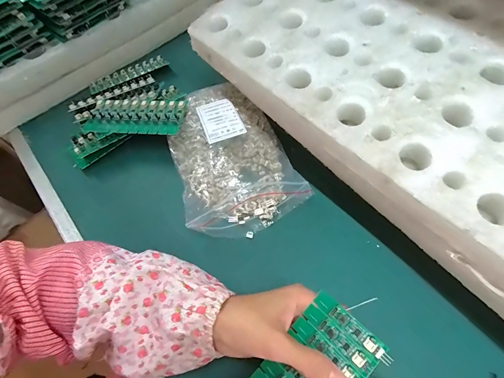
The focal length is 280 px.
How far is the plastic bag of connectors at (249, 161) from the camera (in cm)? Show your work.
Opposite edges: (188, 94), (271, 224)
True span: about 20.7 cm
Span in pixels = sqrt((271 - 188)^2 + (224 - 94)^2) = 154 px
Distance = focal length * true span / span in pixels = 280 * 20.7 / 154 = 37.6 cm
